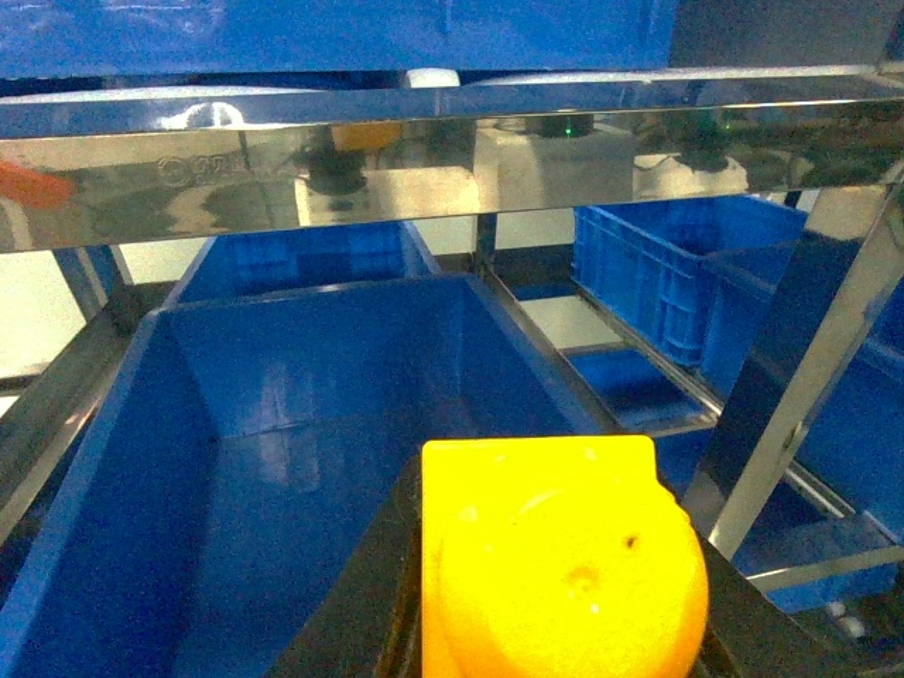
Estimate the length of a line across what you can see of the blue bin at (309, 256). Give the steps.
Real size ≈ 32.5 cm
Edges: (187, 271), (424, 243)
Apparent size = √((424 - 187)² + (271 - 243)²) = 239 px
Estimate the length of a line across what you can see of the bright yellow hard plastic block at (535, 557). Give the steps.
Real size ≈ 3.4 cm
Edges: (423, 557), (701, 557)
Apparent size = 701 - 423 = 278 px
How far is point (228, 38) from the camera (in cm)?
24.1
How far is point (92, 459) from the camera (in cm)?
38.4
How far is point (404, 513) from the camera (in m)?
0.076
